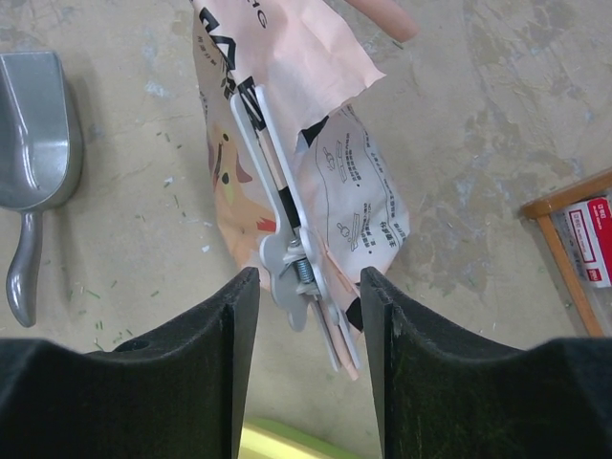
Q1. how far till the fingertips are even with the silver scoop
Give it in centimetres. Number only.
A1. 19.6

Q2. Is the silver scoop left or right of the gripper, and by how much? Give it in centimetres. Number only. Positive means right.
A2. -24.6

